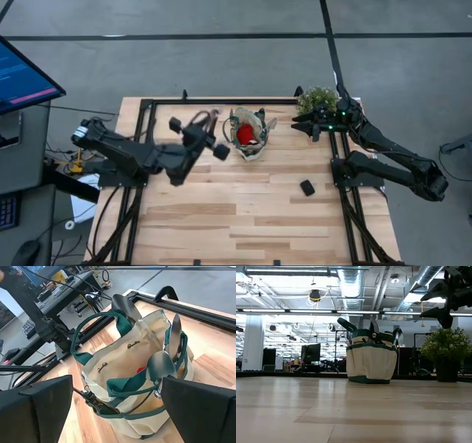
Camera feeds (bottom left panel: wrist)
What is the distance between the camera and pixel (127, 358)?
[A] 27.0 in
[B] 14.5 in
B
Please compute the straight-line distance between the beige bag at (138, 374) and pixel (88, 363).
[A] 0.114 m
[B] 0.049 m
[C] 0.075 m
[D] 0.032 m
A
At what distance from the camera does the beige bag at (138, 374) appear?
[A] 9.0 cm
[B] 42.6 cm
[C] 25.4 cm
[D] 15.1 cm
C
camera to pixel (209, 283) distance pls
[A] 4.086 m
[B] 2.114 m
B
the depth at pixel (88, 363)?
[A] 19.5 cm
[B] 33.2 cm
B
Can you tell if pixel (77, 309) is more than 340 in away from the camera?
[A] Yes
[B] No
B
